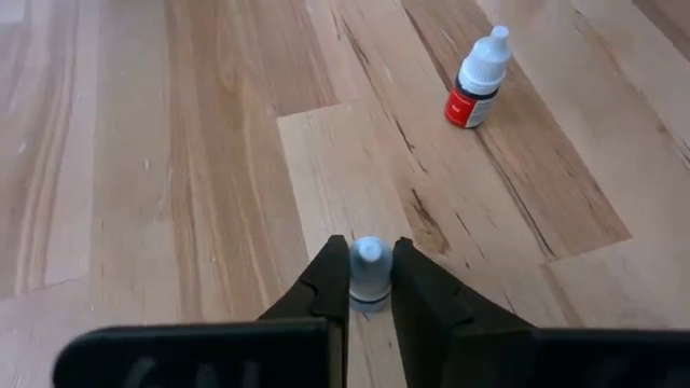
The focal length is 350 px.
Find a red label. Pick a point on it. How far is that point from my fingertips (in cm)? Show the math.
Where the fingertips would meet: at (380, 258), depth ≈ 11.0 cm
Red label: at (460, 104), depth ≈ 15.4 cm
Forward = object depth - fingertip depth = 15.4 - 11.0 = 4.4 cm
Right of the fingertips ≈ 4.0 cm
Down from the fingertips ≈ -6.0 cm
Total distance = √(forward² + right² + down²) = √(4.4² + 4.0² + (-6.0)²) = 8.4 cm
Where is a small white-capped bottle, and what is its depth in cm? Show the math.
Pixel: (485, 64)
Opposite edges: (457, 125), (504, 26)
Size in pixels = √((504 - 457)² + (125 - 26)²) = 110 px
True size ≈ 4.6 cm
Depth = focal length · true size / size in pixels = 350 · 4.6 / 110 = 14.6 cm
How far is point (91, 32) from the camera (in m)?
0.197
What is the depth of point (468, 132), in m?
0.165
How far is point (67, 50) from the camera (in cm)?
19.1
